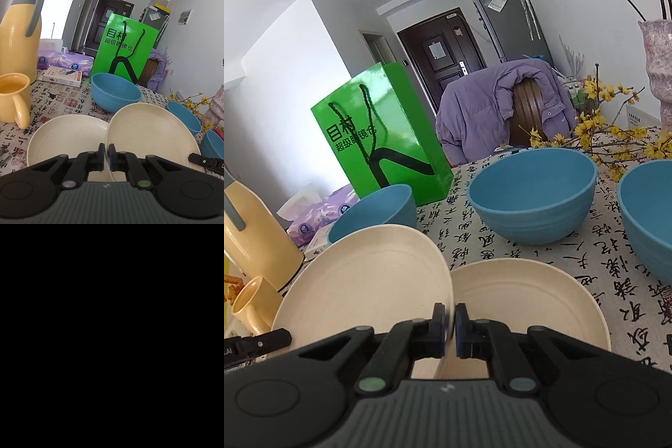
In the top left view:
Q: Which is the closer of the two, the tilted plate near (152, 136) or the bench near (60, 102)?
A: the tilted plate
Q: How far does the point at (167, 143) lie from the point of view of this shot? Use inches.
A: 8.9in
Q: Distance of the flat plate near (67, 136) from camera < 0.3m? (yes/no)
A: yes
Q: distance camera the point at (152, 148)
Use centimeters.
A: 21.4cm
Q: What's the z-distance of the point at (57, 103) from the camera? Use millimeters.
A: 311mm
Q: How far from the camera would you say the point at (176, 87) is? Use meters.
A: 1.556m
